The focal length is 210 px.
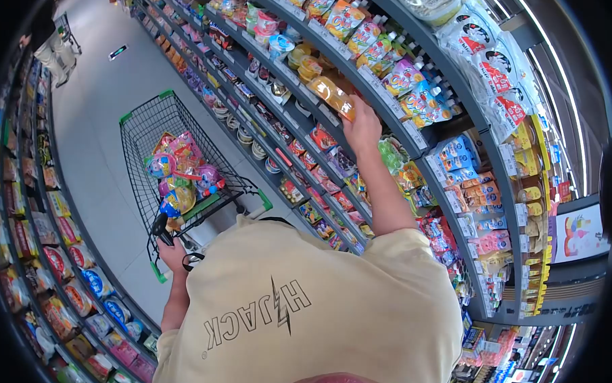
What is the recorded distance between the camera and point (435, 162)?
56.0 centimetres

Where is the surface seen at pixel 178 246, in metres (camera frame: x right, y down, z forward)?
(-0.415, 0.181, 0.570)

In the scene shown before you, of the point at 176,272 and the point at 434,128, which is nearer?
the point at 176,272

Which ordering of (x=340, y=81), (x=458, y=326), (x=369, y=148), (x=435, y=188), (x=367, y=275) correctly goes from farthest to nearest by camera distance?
(x=340, y=81) → (x=435, y=188) → (x=369, y=148) → (x=367, y=275) → (x=458, y=326)

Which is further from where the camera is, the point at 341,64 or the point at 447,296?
the point at 341,64

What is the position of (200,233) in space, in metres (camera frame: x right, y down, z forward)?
(-0.795, 0.317, 1.411)

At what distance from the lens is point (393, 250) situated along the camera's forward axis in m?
0.362

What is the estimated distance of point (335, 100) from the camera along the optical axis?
1.788ft

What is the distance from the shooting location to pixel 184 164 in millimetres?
939

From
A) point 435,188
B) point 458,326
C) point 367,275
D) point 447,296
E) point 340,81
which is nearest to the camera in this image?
point 458,326

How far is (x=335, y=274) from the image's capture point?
276mm

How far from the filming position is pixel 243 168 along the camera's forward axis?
5.662ft

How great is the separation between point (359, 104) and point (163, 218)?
27.94 inches

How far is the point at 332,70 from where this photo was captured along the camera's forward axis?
2.490ft

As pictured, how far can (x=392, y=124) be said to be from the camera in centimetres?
58.7

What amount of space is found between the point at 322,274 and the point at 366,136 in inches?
14.18

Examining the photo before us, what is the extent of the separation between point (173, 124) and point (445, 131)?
4.892 ft

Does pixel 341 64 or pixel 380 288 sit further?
pixel 341 64

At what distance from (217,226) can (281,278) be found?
1.320 m

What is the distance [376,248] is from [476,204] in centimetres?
49.1

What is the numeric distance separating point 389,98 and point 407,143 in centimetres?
15.2

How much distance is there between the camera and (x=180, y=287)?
1.558 ft

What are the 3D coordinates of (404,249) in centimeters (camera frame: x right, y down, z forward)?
(18.7, 11.0, 35.2)
